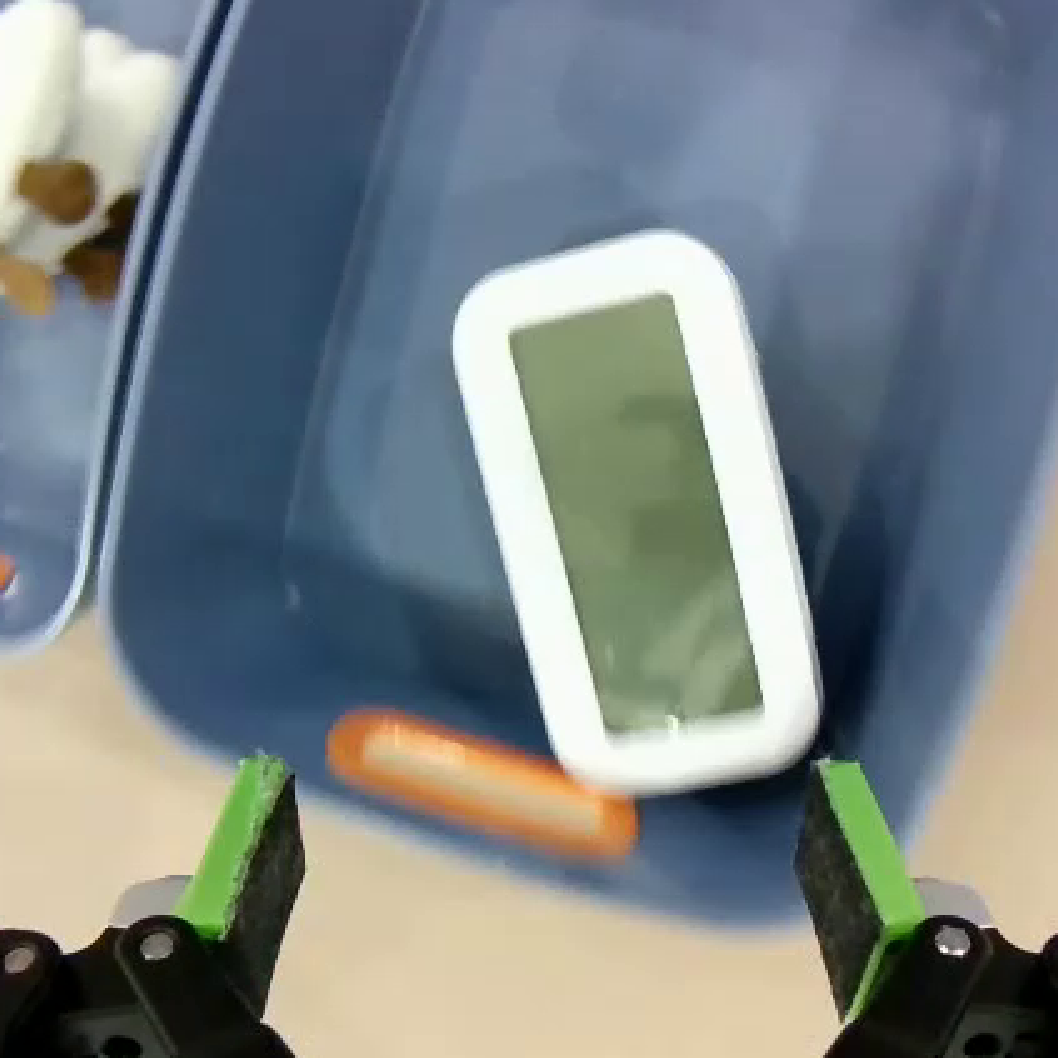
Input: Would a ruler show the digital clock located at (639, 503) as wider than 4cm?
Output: yes
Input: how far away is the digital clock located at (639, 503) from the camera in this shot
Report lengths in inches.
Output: 8.4in
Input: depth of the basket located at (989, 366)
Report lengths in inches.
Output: 8.1in
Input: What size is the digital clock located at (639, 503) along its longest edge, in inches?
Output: 5.4in
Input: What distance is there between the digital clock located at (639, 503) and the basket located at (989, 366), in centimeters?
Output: 9.7cm
